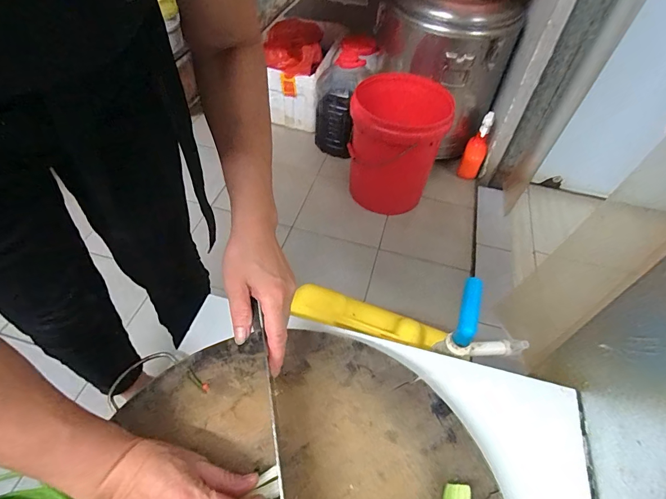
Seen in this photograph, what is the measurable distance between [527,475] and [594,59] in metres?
1.16

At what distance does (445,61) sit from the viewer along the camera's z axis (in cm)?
134.0

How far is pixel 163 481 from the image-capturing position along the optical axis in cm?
29.4

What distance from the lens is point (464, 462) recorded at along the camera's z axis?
384mm

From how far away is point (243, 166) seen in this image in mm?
397

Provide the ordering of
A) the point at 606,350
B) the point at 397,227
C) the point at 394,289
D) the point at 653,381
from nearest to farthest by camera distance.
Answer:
the point at 653,381
the point at 606,350
the point at 394,289
the point at 397,227

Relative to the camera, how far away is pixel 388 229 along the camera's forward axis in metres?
1.43

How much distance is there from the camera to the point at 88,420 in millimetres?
305

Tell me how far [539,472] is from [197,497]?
385 millimetres

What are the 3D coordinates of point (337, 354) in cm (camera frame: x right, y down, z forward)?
(0.5, 12.3, 45.2)

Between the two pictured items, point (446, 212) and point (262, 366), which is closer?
point (262, 366)

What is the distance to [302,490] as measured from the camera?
36.6 centimetres

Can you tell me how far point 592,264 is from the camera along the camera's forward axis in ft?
4.28

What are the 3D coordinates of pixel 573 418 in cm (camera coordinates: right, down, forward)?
(29.2, 20.5, 47.0)

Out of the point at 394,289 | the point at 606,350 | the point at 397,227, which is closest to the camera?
the point at 606,350

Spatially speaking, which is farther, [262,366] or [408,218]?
[408,218]

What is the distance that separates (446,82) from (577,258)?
2.546ft

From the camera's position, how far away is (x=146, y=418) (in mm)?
398

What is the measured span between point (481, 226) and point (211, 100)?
130.8cm

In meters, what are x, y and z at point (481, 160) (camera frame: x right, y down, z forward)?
(0.592, -0.354, 1.546)

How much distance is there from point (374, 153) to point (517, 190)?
0.59 meters

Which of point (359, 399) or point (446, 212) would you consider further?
point (446, 212)

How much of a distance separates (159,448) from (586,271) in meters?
1.39
